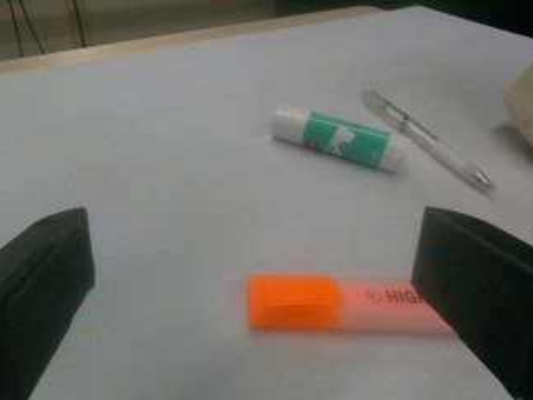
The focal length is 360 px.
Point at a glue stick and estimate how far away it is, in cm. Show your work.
Location: (313, 129)
Endpoints: (274, 120), (404, 155)
Apparent span = √((404 - 274)² + (155 - 120)²) = 135 px
Physical span ≈ 9.4 cm
Depth = focal length · physical span / apparent span = 360 · 9.4 / 135 = 25.1 cm
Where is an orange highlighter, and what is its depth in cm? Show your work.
Location: (295, 302)
Endpoints: (351, 331), (353, 279)
Apparent span = √((353 - 351)² + (331 - 279)²) = 52 px
Physical span ≈ 2.3 cm
Depth = focal length · physical span / apparent span = 360 · 2.3 / 52 = 15.9 cm
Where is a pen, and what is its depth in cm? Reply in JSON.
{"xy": [377, 104], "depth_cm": 32.2}
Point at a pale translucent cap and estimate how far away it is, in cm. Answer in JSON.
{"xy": [290, 117], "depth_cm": 27.0}
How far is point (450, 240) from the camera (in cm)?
8.1
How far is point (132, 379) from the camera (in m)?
0.15
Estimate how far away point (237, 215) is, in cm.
22.2
